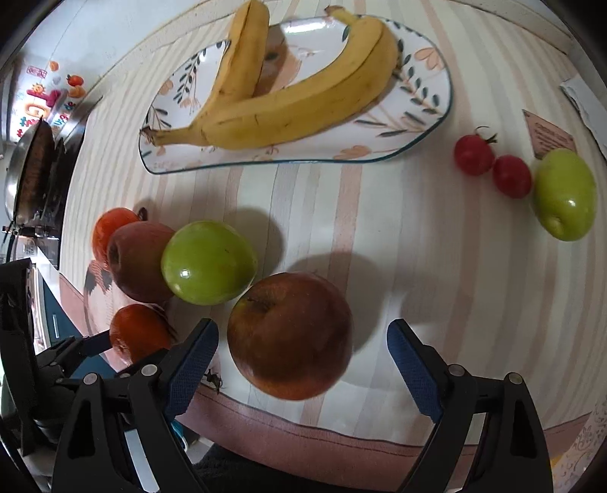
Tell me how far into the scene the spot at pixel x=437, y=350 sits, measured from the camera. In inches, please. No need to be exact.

~5 inches

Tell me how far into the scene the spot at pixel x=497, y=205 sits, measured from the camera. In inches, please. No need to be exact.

~4 inches

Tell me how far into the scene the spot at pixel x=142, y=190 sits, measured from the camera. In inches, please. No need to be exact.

~8 inches

